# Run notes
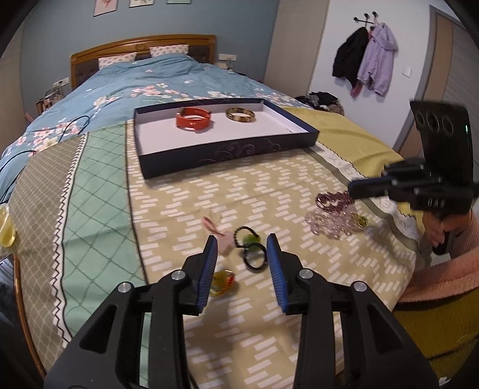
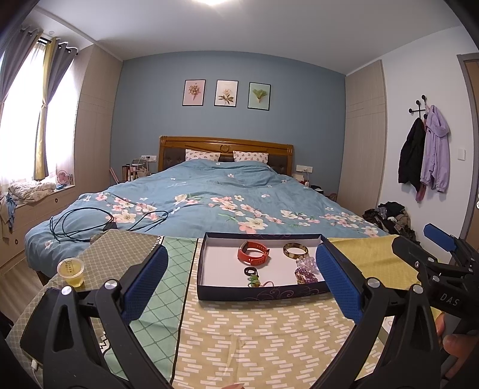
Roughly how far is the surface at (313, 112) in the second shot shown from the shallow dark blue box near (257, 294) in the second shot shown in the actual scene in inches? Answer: Roughly 107.2 inches.
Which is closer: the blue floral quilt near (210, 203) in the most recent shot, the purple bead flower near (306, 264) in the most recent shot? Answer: The closer one is the purple bead flower.
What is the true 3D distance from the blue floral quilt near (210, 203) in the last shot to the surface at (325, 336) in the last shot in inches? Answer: Around 28.8 inches.
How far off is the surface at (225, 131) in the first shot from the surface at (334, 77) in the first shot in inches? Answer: Best guess: 75.8 inches.
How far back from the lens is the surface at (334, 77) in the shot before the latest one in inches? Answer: About 58.7 inches.
